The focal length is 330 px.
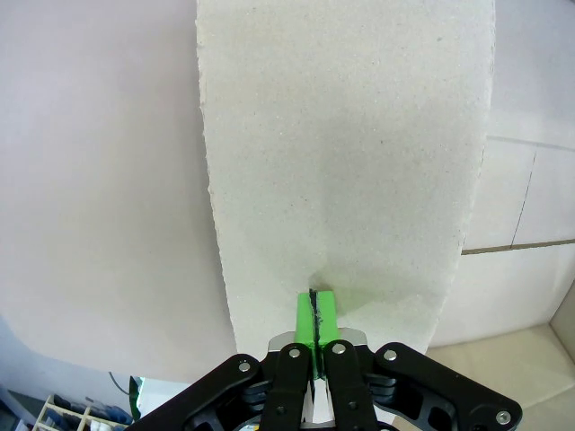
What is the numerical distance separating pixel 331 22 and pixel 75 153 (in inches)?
8.52

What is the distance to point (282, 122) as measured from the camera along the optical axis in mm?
106

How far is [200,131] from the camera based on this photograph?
0.208m

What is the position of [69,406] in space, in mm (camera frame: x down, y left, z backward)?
(1689, 1934, -2103)

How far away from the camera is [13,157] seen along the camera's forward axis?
0.212 metres

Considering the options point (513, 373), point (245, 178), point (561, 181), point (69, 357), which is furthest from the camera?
point (69, 357)

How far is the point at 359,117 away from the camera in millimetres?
102

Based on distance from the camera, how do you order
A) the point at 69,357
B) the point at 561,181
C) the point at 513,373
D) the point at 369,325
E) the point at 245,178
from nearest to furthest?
the point at 245,178 → the point at 369,325 → the point at 561,181 → the point at 513,373 → the point at 69,357

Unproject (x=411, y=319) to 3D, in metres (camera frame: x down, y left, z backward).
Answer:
(0.049, -0.061, -0.144)

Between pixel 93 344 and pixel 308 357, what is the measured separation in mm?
335

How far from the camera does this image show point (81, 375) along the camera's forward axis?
1.847m

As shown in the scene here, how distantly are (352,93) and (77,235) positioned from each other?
25.8 centimetres

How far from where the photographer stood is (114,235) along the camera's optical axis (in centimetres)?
24.5

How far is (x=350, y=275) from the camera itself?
135 mm

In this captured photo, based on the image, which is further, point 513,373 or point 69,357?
point 69,357

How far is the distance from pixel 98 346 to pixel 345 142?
14.26 inches

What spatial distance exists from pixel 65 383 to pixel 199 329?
104.86 inches

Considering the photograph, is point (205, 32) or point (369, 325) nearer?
point (205, 32)

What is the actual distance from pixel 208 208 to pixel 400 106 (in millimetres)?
165

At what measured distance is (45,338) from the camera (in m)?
0.324

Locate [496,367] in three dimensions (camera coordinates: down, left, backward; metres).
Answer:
(0.153, -0.217, -0.259)

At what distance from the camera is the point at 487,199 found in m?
0.219

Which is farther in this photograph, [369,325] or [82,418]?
[82,418]
